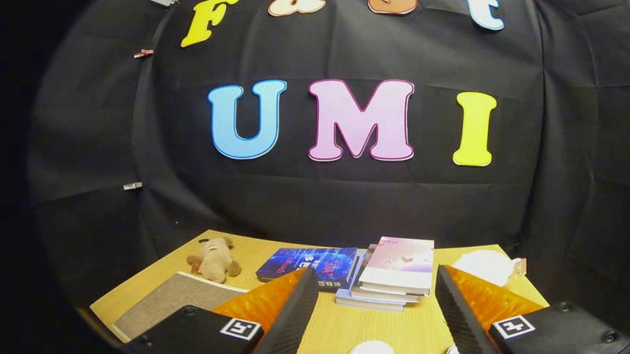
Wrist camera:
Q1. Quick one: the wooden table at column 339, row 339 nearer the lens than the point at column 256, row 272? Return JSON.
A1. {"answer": true}

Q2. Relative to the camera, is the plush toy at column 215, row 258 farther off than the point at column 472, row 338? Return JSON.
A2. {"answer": true}

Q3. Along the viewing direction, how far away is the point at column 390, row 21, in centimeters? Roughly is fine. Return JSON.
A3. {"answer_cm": 73}

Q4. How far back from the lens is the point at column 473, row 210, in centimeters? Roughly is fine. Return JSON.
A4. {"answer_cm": 80}

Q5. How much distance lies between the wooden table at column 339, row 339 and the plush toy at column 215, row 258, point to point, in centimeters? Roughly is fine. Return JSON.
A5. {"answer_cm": 45}

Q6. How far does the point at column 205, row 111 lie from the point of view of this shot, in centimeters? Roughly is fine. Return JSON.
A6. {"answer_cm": 95}

